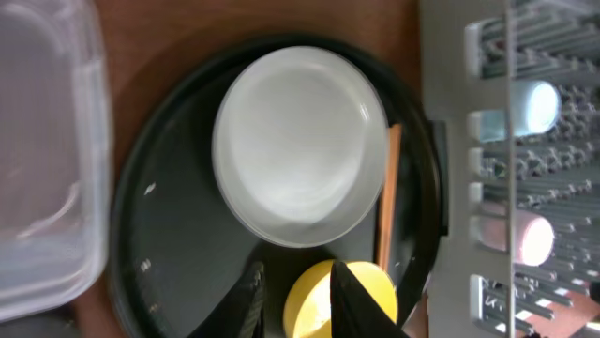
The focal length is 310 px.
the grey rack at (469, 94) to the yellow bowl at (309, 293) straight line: 280 mm.
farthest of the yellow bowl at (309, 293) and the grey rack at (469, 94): The grey rack.
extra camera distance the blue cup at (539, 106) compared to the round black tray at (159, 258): 78 mm.
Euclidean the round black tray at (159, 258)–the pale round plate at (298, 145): 160 mm.
